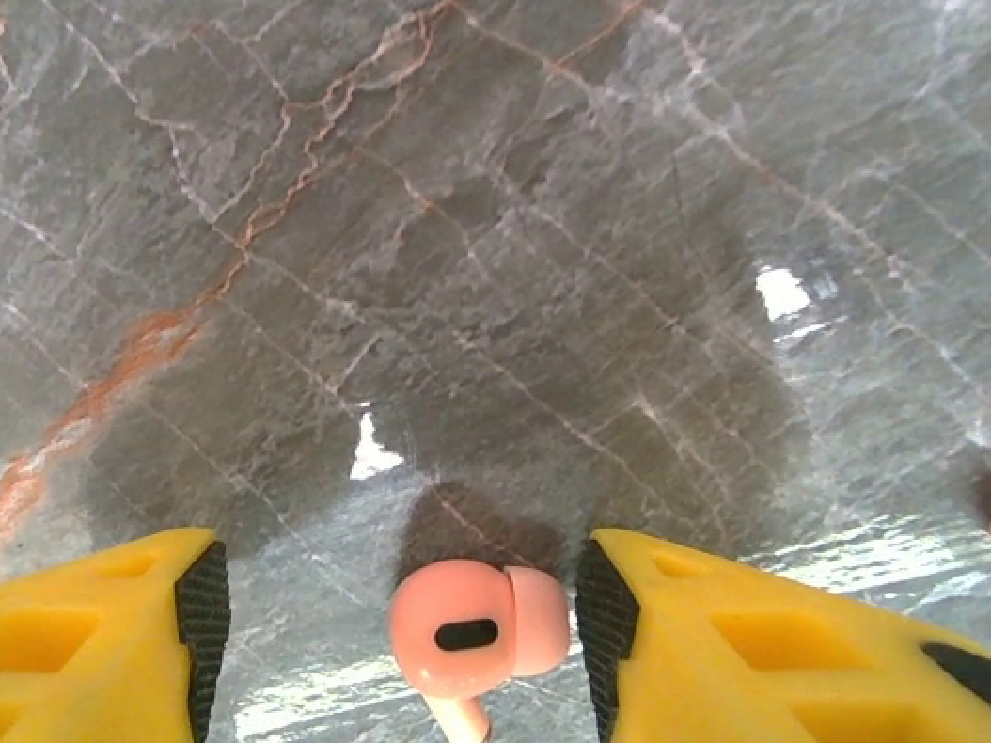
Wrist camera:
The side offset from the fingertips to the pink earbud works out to 0.3 inches right.
